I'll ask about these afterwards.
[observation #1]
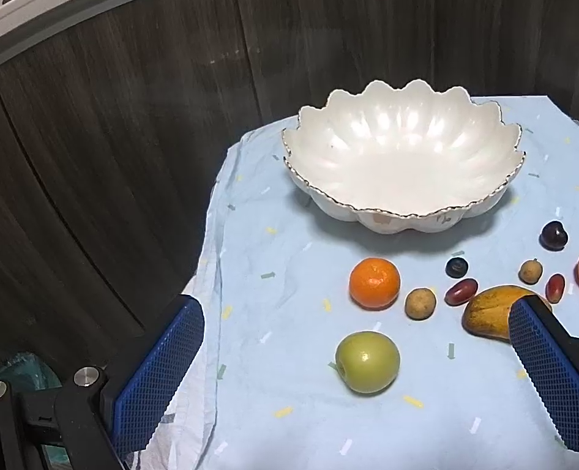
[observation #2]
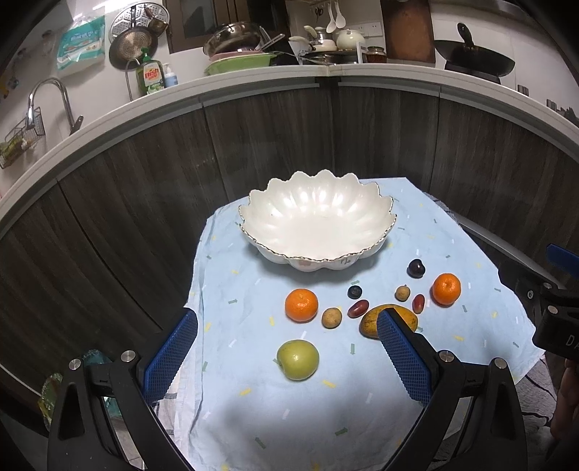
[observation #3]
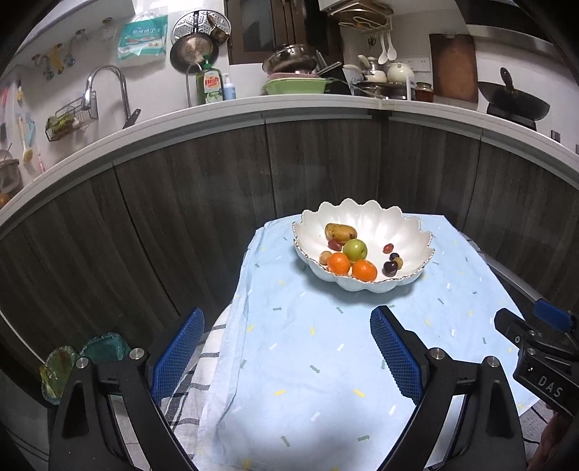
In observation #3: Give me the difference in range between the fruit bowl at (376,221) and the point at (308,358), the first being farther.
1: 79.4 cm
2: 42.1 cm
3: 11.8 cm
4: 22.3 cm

4

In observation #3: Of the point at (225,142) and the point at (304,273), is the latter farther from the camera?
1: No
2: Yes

1

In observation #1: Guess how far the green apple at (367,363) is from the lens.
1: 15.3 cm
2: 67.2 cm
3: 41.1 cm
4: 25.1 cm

4

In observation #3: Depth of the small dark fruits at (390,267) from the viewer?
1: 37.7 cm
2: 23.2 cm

1

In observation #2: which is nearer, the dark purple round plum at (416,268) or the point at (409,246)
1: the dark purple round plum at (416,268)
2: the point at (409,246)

1

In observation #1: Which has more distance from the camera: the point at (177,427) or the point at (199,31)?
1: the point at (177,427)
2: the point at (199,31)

2

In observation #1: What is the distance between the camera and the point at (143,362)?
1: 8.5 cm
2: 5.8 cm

1

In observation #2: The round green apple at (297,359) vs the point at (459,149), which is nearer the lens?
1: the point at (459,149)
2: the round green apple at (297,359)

2

